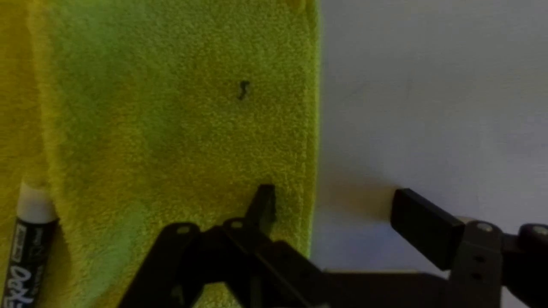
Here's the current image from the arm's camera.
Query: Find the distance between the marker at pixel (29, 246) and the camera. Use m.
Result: ~0.164 m
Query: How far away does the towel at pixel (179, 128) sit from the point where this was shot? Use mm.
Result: ~151 mm
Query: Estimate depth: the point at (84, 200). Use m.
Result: ~0.158 m
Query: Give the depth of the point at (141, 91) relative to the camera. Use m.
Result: ~0.147 m
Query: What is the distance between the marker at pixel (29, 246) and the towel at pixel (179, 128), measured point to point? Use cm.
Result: ~10.3 cm
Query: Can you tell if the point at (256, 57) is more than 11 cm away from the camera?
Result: Yes
